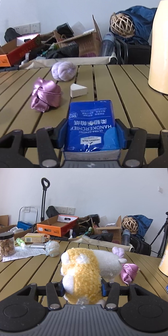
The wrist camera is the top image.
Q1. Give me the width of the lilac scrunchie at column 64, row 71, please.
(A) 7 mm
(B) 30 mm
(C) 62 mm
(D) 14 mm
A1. (C)

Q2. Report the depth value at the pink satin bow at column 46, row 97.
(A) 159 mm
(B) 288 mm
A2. (B)

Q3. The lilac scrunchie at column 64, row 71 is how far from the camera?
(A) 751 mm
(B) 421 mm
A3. (B)

